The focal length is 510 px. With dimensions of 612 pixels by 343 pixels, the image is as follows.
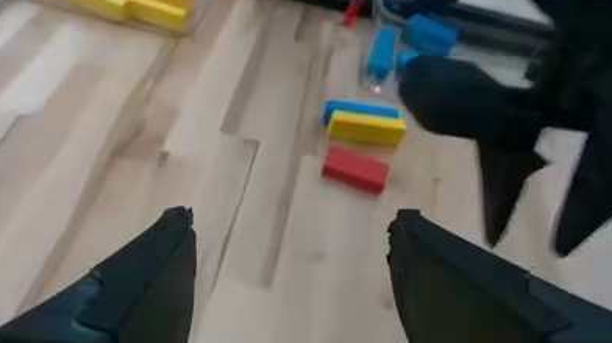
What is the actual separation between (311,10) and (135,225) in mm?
407

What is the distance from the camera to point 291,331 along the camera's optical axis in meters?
0.388

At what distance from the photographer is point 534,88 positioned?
0.918ft

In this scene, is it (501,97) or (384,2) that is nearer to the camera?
(501,97)

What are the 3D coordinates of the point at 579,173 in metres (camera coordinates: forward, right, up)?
(0.315, 0.159, -0.001)

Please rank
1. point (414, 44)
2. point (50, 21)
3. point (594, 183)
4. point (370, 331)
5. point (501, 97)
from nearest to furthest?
point (501, 97)
point (594, 183)
point (370, 331)
point (50, 21)
point (414, 44)

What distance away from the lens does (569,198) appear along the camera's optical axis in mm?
322

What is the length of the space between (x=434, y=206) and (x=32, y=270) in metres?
0.358

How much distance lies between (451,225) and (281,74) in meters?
0.248

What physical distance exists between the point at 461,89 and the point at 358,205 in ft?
0.793

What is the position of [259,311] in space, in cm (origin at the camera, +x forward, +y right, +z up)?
(39.2, -3.6, -10.7)

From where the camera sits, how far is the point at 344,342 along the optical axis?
39.3 centimetres

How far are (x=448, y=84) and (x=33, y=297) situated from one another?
1.045 feet

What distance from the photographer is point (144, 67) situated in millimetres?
541

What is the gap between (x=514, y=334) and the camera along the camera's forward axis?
2.66 inches

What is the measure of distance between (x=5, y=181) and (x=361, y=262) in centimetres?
31.5

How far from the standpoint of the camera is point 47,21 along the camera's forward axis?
0.558 m

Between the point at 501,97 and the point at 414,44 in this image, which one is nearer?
the point at 501,97

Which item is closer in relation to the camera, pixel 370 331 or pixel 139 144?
pixel 370 331

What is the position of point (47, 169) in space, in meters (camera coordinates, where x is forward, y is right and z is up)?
(0.429, -0.231, 0.002)

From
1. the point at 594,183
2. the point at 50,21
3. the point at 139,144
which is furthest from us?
the point at 50,21

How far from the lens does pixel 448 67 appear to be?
0.276 meters

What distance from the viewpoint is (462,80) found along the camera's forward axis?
261 millimetres
